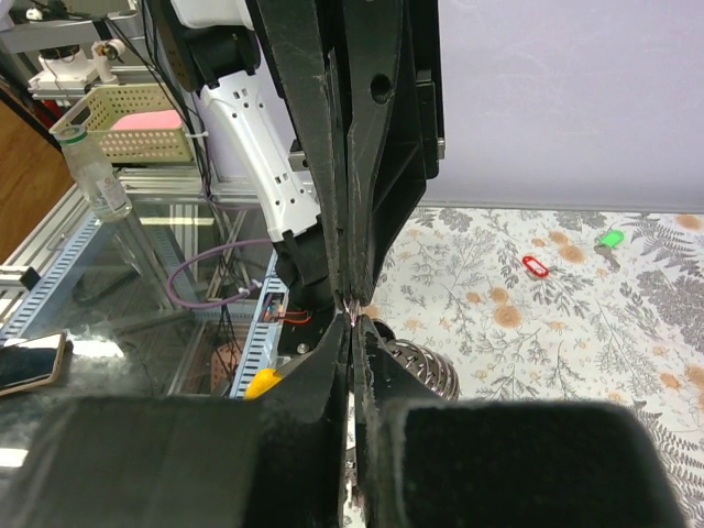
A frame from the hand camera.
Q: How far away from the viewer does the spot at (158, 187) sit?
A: about 869 mm
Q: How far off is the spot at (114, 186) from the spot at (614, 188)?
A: about 921 mm
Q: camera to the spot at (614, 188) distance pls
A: about 810 mm
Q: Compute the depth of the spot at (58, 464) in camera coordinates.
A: about 31 mm
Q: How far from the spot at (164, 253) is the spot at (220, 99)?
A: about 356 mm
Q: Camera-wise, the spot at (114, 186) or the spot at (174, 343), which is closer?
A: the spot at (174, 343)
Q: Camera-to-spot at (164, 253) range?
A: about 739 mm
